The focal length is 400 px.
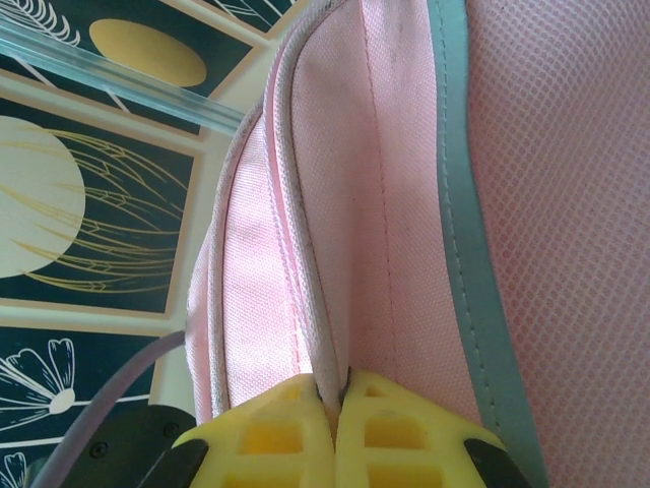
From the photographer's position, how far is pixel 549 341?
0.081 m

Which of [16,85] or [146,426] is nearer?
[146,426]

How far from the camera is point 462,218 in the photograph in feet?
0.294

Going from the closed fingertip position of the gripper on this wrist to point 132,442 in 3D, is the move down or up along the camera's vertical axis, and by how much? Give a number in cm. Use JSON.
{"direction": "down", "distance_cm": 4.3}

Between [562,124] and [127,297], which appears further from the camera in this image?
[127,297]

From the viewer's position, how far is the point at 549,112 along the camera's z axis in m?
0.091

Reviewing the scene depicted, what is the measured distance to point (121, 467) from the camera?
15.2 centimetres

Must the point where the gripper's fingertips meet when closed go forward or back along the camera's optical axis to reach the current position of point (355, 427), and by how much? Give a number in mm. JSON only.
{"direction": "back", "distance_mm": 27}

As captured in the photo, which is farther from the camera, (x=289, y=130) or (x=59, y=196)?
(x=59, y=196)

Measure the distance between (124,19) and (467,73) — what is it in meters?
0.632

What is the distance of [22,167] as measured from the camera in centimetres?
63.4

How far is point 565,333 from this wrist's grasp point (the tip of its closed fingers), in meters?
0.051

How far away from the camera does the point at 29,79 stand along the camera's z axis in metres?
0.641

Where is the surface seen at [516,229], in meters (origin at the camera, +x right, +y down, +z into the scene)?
(0.042, -0.004, 0.088)

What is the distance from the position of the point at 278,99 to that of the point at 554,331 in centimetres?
8.3

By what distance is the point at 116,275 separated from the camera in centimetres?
70.1

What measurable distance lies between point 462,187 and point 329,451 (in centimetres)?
6.2

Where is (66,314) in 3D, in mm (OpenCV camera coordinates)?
(-427, 110, 658)

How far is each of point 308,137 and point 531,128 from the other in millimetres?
52

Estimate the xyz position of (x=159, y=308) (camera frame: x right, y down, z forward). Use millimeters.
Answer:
(-303, 111, 736)

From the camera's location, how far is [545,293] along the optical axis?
8.4cm

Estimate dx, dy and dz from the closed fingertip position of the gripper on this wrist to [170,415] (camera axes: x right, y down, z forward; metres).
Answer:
(-0.067, 0.036, 0.076)

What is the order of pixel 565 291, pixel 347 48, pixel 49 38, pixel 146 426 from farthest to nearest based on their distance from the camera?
pixel 49 38
pixel 146 426
pixel 347 48
pixel 565 291

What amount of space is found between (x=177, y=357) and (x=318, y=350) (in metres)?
0.730

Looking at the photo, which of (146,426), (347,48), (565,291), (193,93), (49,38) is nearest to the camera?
(565,291)

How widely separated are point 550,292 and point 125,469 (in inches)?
6.31

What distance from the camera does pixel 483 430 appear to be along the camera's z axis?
6.4 centimetres
